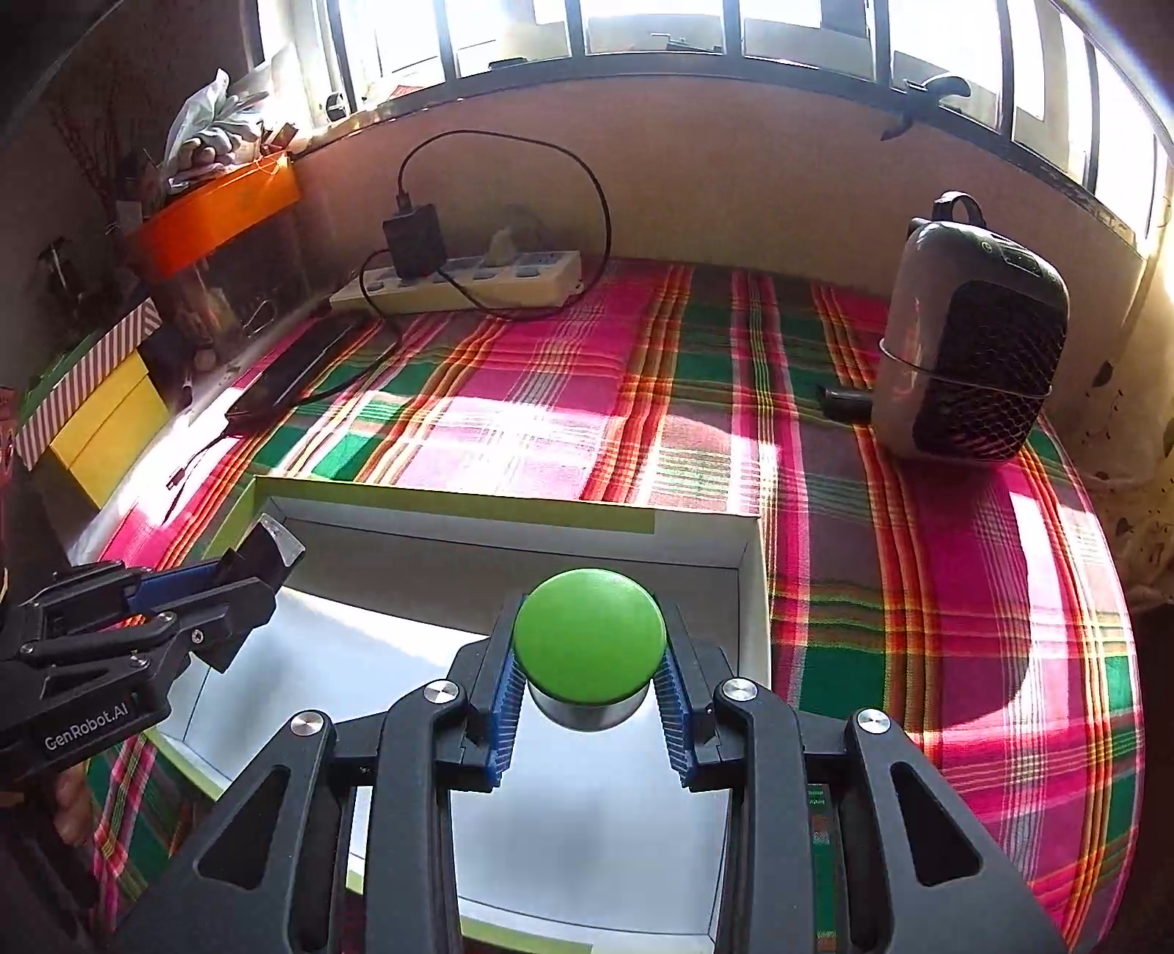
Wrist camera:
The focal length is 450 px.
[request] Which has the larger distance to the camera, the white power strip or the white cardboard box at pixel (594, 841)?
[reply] The white power strip
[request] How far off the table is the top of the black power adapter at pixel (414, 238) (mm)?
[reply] 91 mm
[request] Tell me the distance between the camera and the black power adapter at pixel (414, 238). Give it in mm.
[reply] 351 mm
